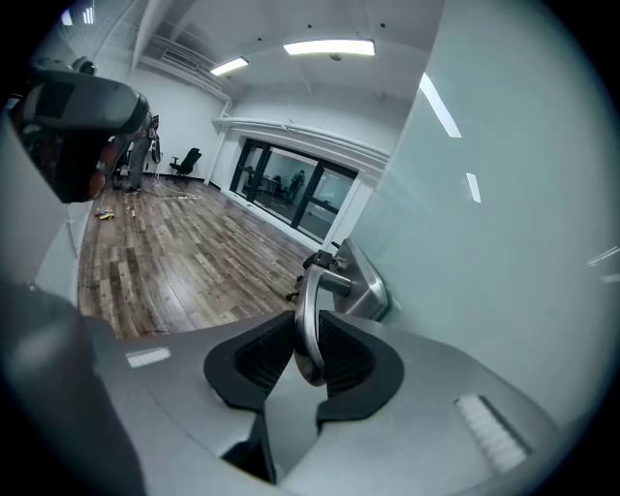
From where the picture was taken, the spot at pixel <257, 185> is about 2.86 m away.
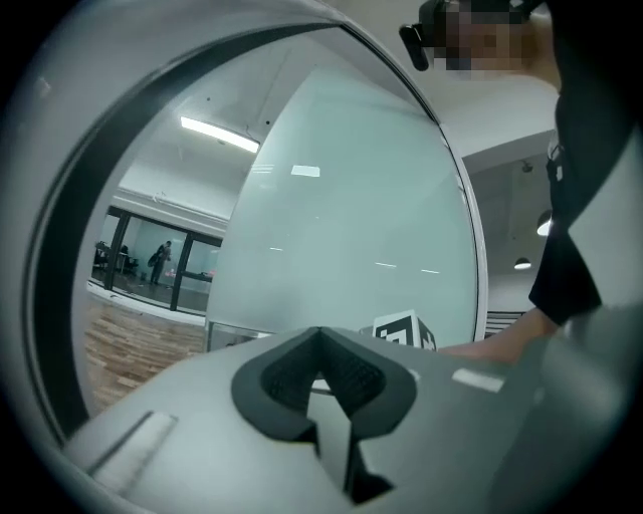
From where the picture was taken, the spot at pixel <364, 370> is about 0.06 m away.
